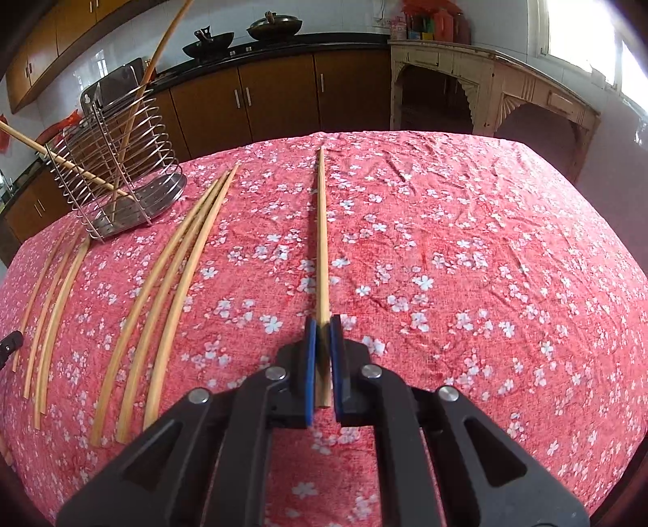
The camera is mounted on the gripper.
How far off is the pale wooden console seen at <486, 90> from whoever took this picture? Give it in cm. Roughly is fine. If something is missing from the image, reply 'absent'.
44 cm
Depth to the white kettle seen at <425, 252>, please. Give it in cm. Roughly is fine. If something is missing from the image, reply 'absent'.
absent
